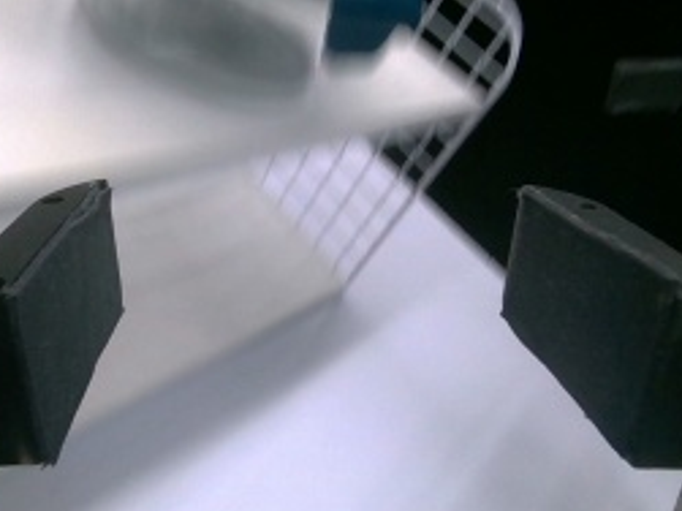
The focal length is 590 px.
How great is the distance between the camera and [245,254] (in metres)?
0.442

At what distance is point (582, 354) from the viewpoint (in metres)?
0.095

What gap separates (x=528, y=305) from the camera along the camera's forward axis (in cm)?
10.7

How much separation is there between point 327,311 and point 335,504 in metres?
0.148

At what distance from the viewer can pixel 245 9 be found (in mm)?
259

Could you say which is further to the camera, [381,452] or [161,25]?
[381,452]

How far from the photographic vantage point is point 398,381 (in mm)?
451

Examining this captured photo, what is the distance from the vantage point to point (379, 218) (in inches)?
22.80

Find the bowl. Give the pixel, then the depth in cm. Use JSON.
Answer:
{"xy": [194, 25], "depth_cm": 25.8}

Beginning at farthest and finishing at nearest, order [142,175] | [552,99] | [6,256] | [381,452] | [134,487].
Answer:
[552,99] > [381,452] > [134,487] > [142,175] > [6,256]

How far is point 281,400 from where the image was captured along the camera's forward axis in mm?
388

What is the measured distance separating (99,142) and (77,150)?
0.010 meters

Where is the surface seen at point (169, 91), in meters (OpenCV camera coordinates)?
(-0.077, -0.074, 0.255)

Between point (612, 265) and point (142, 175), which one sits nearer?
point (612, 265)

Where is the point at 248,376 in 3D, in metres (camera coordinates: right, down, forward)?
(-0.062, 0.080, 0.388)

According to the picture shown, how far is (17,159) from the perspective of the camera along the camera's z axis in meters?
0.190

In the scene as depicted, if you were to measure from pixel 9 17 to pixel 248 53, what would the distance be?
10.6 cm

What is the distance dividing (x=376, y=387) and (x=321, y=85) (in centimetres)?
22.8
